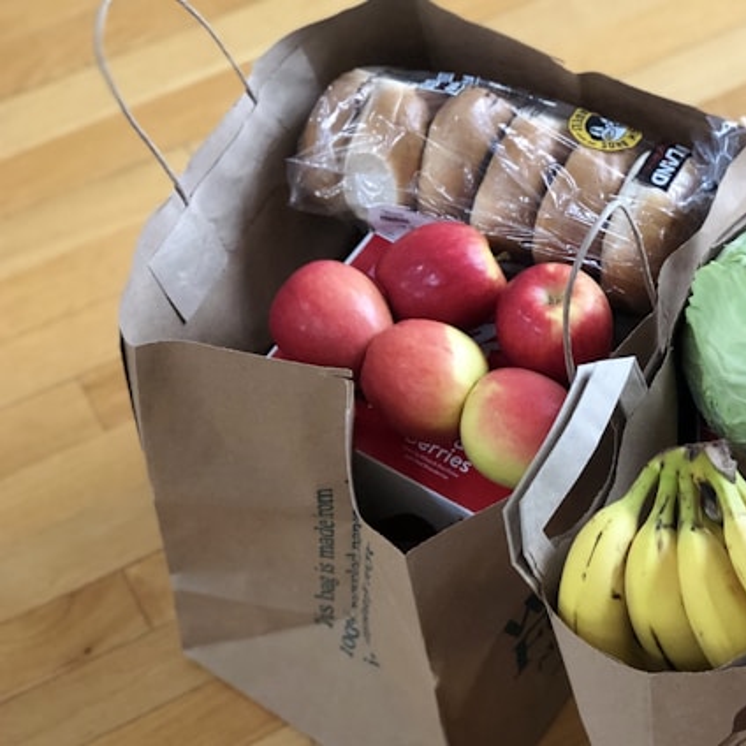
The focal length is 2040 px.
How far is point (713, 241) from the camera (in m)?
1.294
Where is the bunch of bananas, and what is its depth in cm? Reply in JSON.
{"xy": [731, 569], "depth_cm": 112.0}
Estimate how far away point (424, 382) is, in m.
1.273
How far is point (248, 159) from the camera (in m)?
1.400
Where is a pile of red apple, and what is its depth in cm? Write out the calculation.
Position in the image: (442, 345)
Edge pixels: (273, 299), (604, 356)
Span in pixels = √((604 - 273)² + (356 - 299)²) = 336 px
Physical span ≈ 21.4 cm
Distance from the camera = focal length × physical span / span in pixels = 2040 × 21.4 / 336 = 129.9 cm
